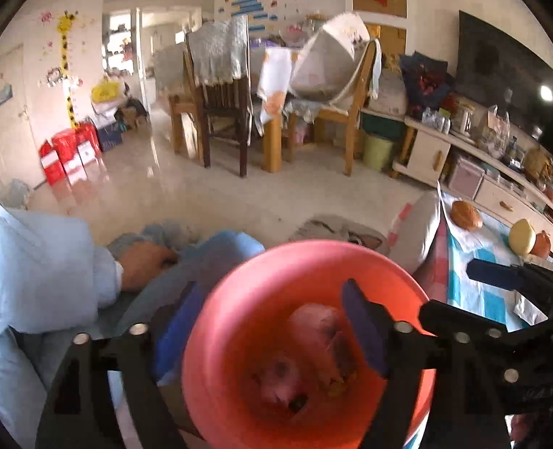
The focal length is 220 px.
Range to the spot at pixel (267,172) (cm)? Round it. 137 cm
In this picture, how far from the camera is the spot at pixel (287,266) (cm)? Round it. 22 cm
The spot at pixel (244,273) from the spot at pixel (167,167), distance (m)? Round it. 1.58 m
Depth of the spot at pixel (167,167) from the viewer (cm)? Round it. 148 cm
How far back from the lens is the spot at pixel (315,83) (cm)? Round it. 111 cm
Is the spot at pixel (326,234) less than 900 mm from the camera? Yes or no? Yes
